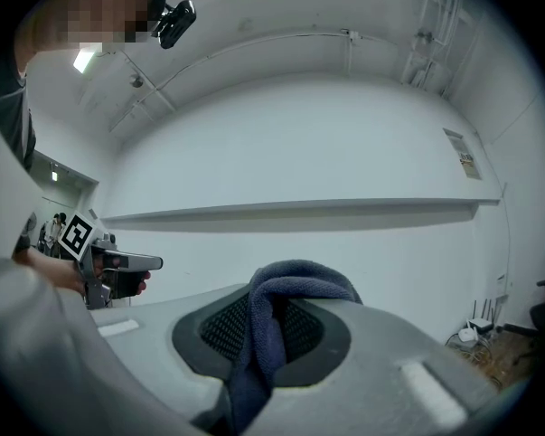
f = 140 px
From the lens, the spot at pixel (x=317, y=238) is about 84.6 centimeters away.
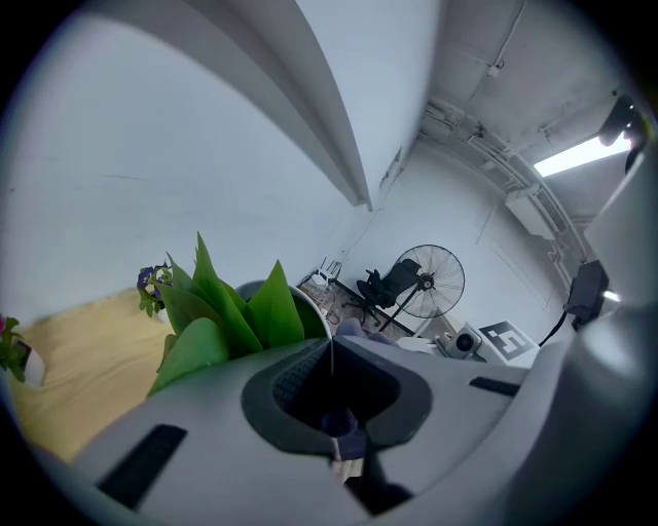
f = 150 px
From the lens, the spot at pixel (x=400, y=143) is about 125.6 centimeters away.
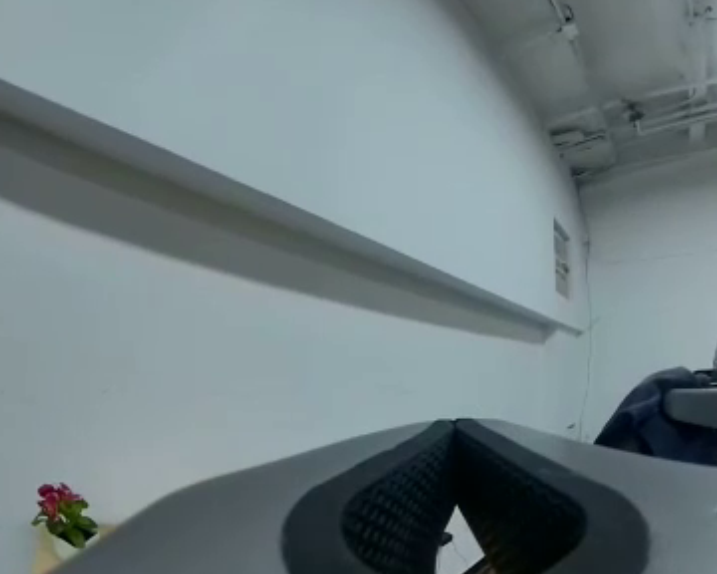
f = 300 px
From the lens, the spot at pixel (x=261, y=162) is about 63.4 centimeters away.
